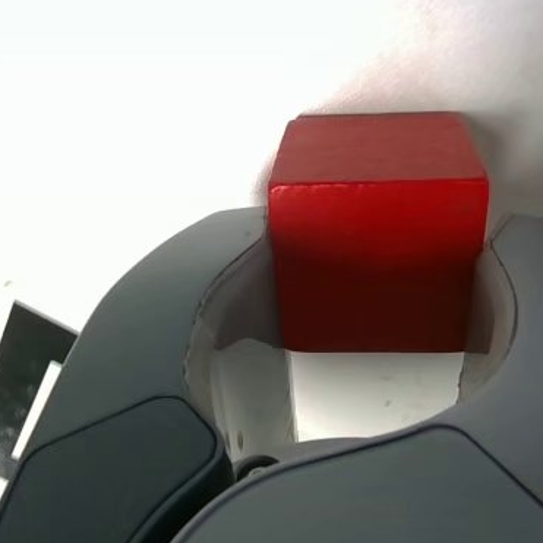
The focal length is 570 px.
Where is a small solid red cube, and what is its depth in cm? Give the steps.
Location: (376, 196)
Opposite edges: (270, 231), (483, 231)
Span in the image = 483 - 270 = 213 px
Actual span ≈ 3.9 cm
Distance = focal length × actual span / span in the image = 570 × 3.9 / 213 = 10.4 cm
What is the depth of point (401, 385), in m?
0.181
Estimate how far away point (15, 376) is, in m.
0.207
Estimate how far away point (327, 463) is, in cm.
6.1
